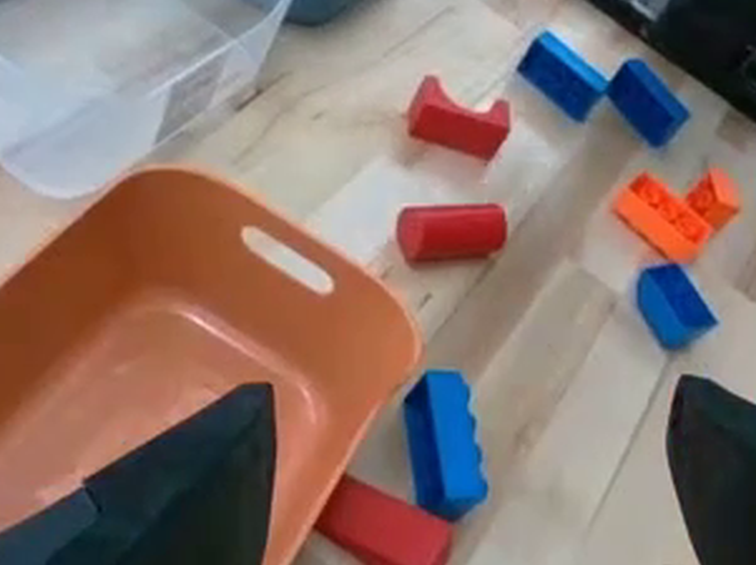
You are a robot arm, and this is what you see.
Looking at the blue block located at 440,423, how wide is it? Answer in inches. Digits only.
1.2
How far back from the lens is the orange bin located at 182,300? Answer in inches. Digits only.
15.4
I want to know how far the blue block located at 440,423 is from the camera. Answer in inches. Digits only.
14.8
